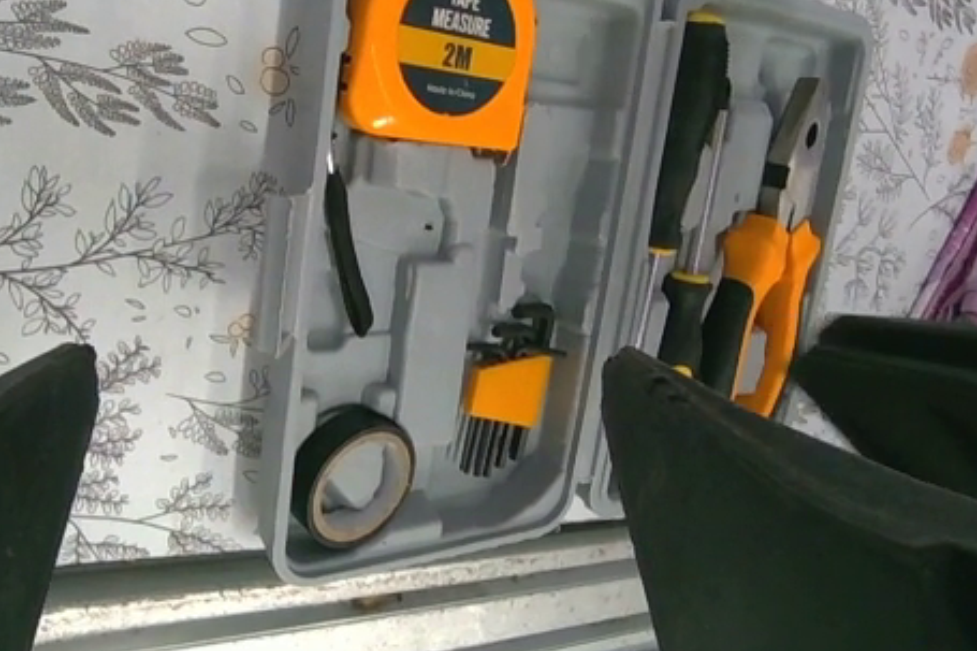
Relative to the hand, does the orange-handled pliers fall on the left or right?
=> Right.
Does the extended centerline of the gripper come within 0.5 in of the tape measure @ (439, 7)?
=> No.
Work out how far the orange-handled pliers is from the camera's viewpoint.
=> 12.7 in.
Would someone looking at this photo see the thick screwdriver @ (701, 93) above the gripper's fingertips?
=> Yes.
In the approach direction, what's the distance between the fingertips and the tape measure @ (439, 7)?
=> 4.5 in.
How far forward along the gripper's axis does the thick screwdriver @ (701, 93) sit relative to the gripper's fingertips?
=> 5.6 in.
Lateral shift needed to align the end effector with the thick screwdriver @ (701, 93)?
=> 4.7 in right.
